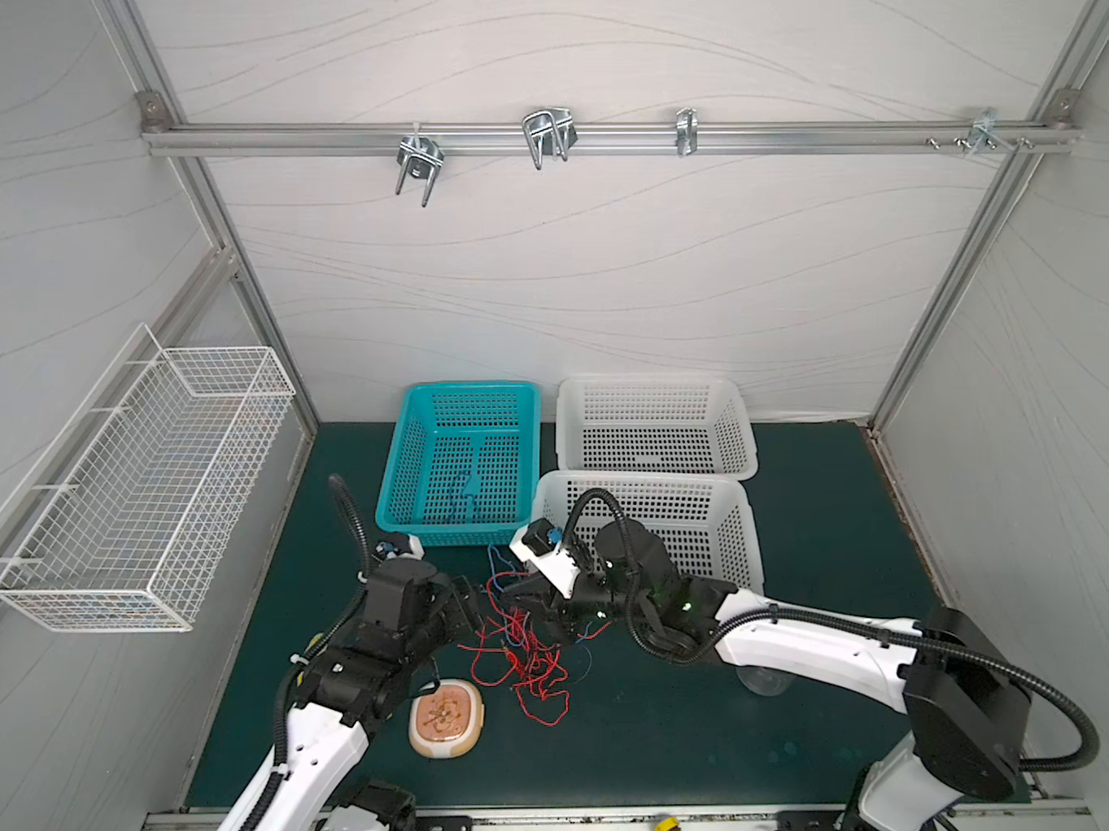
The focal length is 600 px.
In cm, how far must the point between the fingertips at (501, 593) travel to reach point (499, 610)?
8.0
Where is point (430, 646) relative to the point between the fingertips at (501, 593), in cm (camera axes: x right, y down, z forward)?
-6.5, 3.8, -10.3
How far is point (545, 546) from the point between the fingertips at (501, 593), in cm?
13.5
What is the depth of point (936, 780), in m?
0.494
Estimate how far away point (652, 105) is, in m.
0.808
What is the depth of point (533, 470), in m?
1.033
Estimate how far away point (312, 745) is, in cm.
49.3
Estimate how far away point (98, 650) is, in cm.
70.0
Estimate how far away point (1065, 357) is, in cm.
81.6
